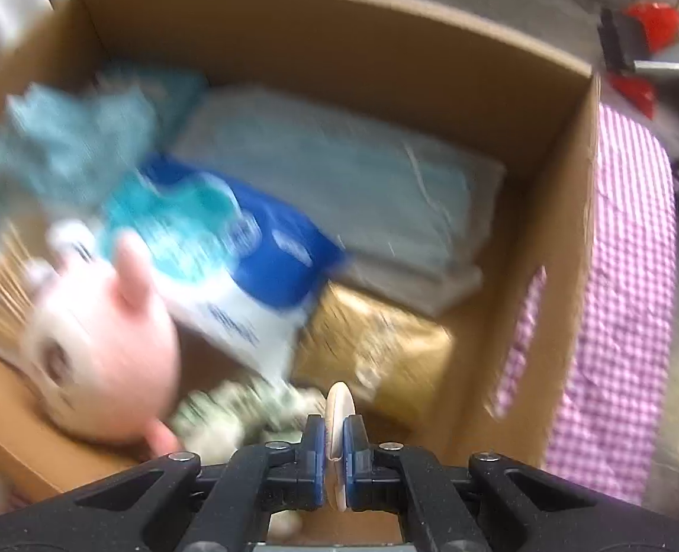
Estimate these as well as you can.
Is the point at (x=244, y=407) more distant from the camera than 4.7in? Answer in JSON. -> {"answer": true}
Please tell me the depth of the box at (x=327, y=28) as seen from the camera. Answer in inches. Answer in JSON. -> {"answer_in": 9}
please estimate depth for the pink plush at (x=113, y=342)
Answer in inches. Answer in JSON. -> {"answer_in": 7}
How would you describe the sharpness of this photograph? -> The photograph is noticeably blurred, particularly across the background.
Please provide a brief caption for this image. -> Gripper above a cardboard box of assorted items
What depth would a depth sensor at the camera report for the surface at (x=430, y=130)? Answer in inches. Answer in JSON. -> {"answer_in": 11}
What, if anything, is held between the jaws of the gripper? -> A pale, slender object with a rounded end
